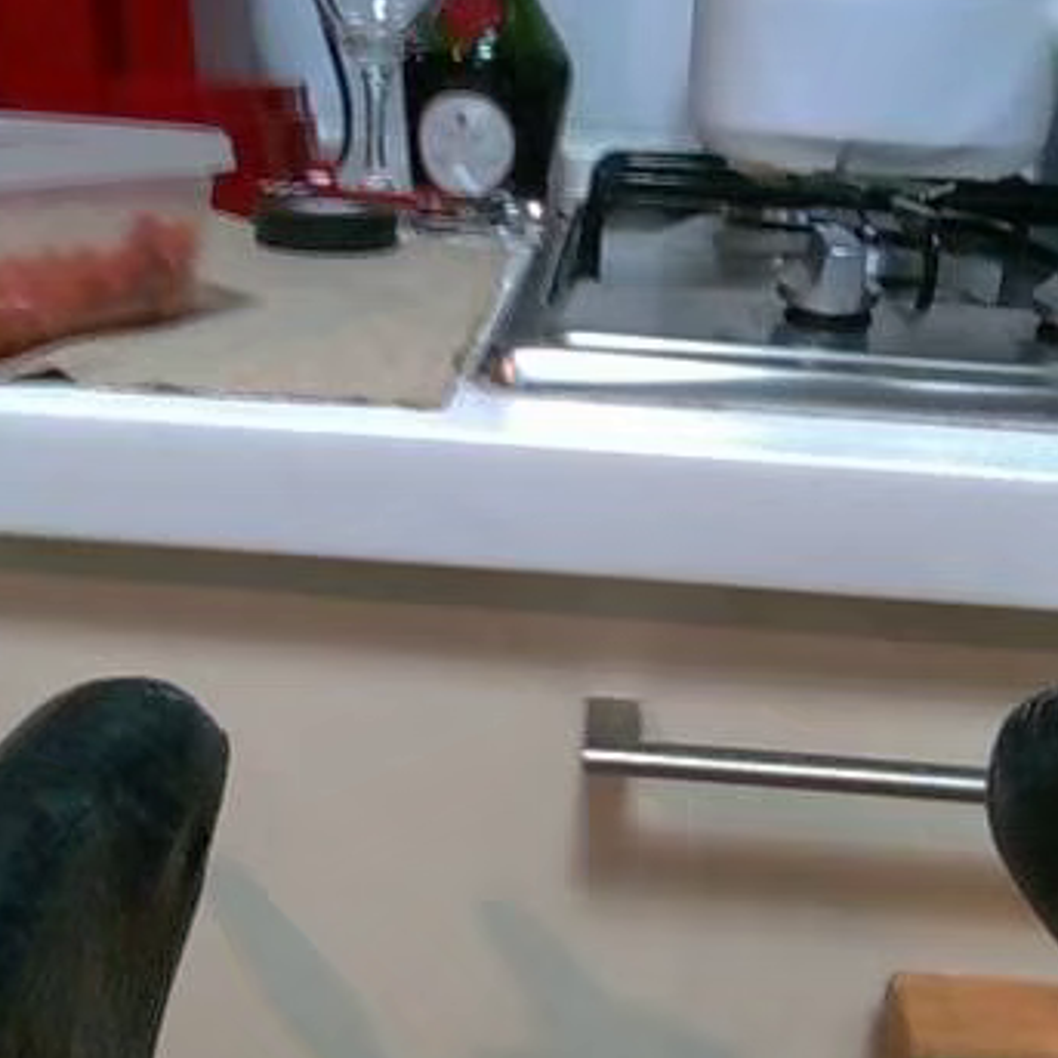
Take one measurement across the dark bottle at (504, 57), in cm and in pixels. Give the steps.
Real size ≈ 9.2 cm
Opposite edges: (408, 57), (566, 57)
Apparent size = 566 − 408 = 158 px
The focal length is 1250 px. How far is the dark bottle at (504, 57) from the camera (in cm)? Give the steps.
Distance = focal length × real size ÷ apparent size = 1250 × 9.2 ÷ 158 = 72.8 cm
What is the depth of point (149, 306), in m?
0.42
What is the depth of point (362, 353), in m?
0.40
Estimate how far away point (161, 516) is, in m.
0.34
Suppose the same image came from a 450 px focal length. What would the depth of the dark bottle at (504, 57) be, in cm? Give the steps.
Distance = focal length × real size ÷ apparent size = 450 × 9.2 ÷ 158 = 26.2 cm
